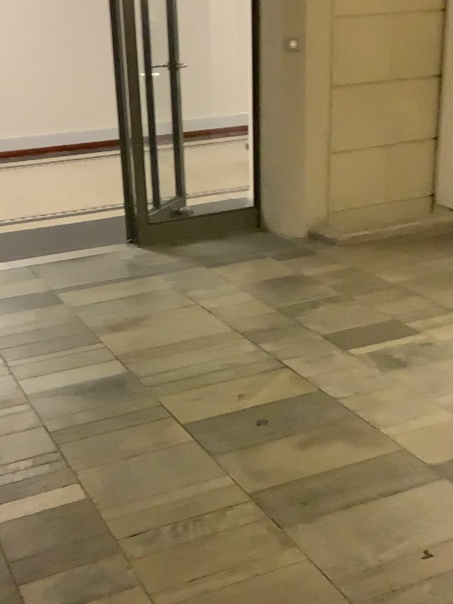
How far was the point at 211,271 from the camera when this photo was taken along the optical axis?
470cm

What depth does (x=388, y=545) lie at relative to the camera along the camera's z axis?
7.62ft

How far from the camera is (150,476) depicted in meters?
2.68

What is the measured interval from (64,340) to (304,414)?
1269mm

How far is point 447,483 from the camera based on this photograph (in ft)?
8.56

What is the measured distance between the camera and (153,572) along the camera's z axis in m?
2.22

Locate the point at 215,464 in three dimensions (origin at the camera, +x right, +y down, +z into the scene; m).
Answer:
(-0.04, 0.54, 2.75)

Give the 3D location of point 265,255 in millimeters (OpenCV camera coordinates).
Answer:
(233, -277, 4952)

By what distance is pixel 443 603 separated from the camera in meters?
2.10

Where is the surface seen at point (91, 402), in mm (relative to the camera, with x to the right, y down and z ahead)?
(-526, 392, 3178)

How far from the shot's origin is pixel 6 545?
2330 millimetres

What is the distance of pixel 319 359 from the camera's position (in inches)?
138

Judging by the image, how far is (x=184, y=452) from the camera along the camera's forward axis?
282 centimetres
